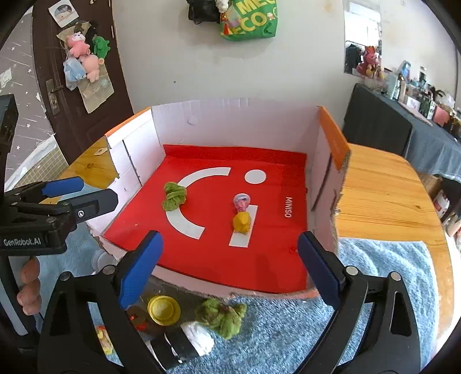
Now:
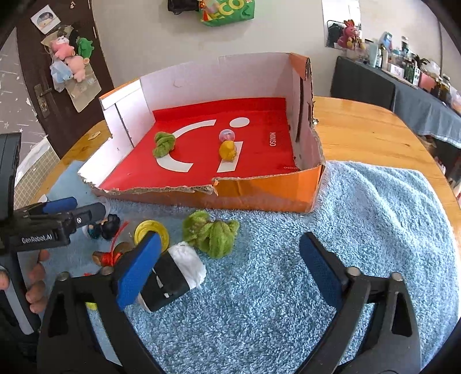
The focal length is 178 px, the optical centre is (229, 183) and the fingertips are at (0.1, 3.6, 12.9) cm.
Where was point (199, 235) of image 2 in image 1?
[211, 323]
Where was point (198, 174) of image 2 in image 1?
[210, 243]
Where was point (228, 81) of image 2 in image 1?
[247, 128]
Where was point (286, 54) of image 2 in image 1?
[316, 107]
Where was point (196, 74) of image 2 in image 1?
[213, 114]
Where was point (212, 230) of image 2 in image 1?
[223, 322]
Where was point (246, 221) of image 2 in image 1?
[253, 305]
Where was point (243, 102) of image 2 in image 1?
[261, 151]
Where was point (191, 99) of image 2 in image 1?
[205, 140]
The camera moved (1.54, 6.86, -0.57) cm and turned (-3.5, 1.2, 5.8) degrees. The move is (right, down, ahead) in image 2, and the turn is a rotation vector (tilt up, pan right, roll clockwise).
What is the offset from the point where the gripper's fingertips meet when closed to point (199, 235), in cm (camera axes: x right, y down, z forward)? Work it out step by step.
Same point in image 1: (211, 323)
Lens distortion: too large to triangulate
Depth by eye: about 12.0 cm
Right of the camera: about -2.1 cm
Down from the camera: about 3.7 cm
Offset = (right, down, depth) - fingertips = (-2.1, 3.7, 12.0) - (0.1, 3.6, 12.9) = (-2.2, 0.1, -0.9) cm
Between the fingers? maybe
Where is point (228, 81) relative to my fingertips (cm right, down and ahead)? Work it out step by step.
Same point in image 1: (247, 128)
Lens distortion: too large to triangulate
Depth by eye: about 26.3 cm
Right of the camera: about -0.2 cm
Down from the camera: about -17.0 cm
Offset = (right, down, depth) - fingertips = (-0.2, -17.0, 26.3) - (0.1, 3.6, 12.9) = (-0.3, -20.6, 13.4) cm
Between the fingers? no
